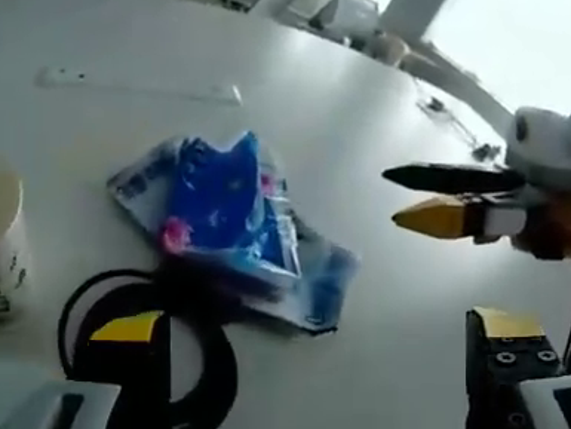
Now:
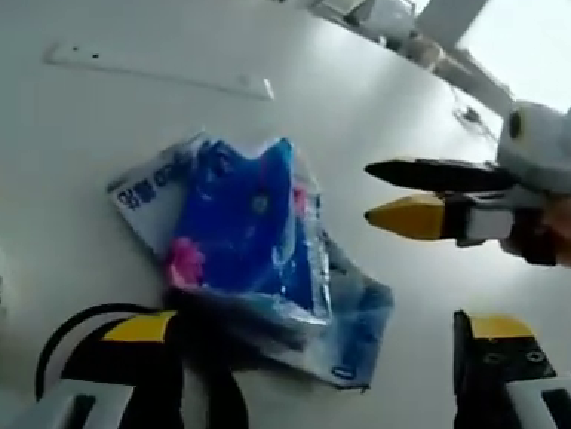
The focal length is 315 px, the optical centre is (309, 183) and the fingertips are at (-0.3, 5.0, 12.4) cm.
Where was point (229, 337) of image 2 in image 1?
[215, 292]
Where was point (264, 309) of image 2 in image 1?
[243, 268]
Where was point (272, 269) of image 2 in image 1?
[246, 236]
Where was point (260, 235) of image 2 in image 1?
[235, 210]
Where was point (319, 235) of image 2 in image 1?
[287, 212]
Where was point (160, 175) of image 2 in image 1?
[150, 171]
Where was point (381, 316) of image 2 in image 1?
[346, 275]
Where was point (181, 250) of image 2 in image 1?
[171, 226]
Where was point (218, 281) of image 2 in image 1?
[203, 248]
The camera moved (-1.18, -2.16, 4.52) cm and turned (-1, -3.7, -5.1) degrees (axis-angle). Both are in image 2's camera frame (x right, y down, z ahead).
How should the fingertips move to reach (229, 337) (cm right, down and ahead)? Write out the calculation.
Same point in image 1: (215, 292)
Lens distortion: too large to triangulate
Depth by eye ≈ 15.9 cm
Right of the camera ≈ -4.6 cm
Down from the camera ≈ 8.7 cm
From the fingertips = (right, down, depth) − fingertips = (-4.6, 8.7, 15.9) − (-0.3, 5.0, 12.4) = (-4.3, 3.7, 3.5) cm
Would the fingertips close on that exact spot? no
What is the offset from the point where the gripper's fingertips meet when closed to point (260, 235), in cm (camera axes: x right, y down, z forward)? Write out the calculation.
Same point in image 1: (235, 210)
Lens distortion: small
With the camera's turn undone = (235, 210) rotated by (1, 3.7, 5.1) degrees = (254, 198)
Shift in y = 198 − 235 = -37 px
Pixels from centre = 198 − 183 = 15 px
Depth = (focal length × move down − pixels from centre × move ahead) ÷ shift = (315 × (-2.16) − 15 × 4.52) ÷ (-37) = (-680.4 − 67.8) ÷ (-37) = -748.2 ÷ (-37) = 20.2 cm
Right of the camera = (x − centre x) × depth ÷ focal length = (260 − 309) × 20.2 ÷ 315 = -3.1 cm
Down from the camera = (y − centre y) × depth ÷ focal length = (235 − 183) × 20.2 ÷ 315 = 3.3 cm
From the fingertips = (right, down, depth) − fingertips = (-3.1, 3.3, 20.2) − (-0.3, 5.0, 12.4) = (-2.8, -1.7, 7.8) cm
Would the fingertips close on that exact spot? no
